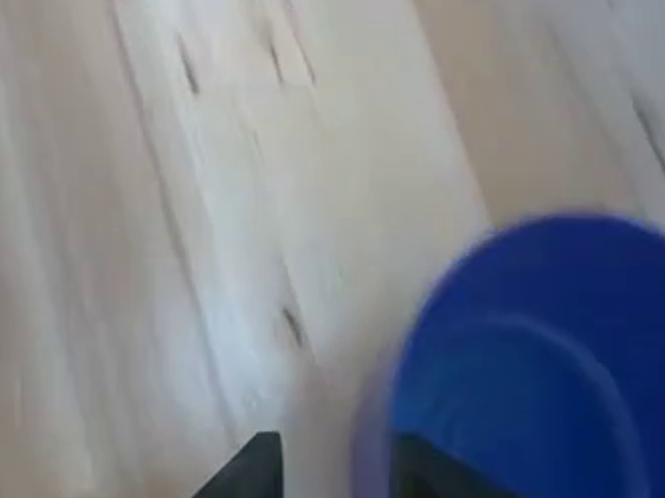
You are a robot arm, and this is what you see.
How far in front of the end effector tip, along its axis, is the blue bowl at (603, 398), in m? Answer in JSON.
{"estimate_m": 0.068}
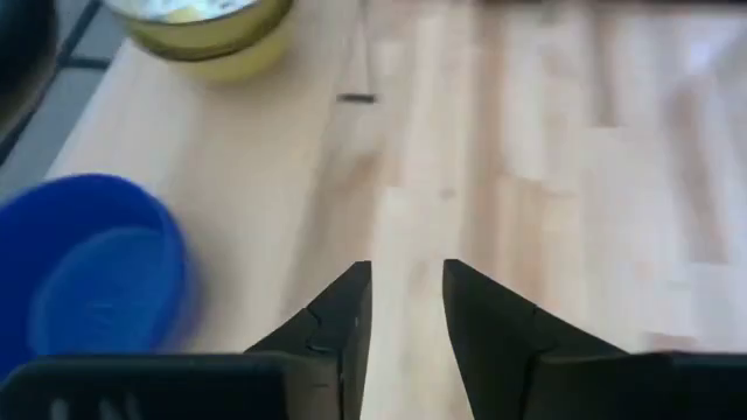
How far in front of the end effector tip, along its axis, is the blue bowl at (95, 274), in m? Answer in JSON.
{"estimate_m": 0.120}
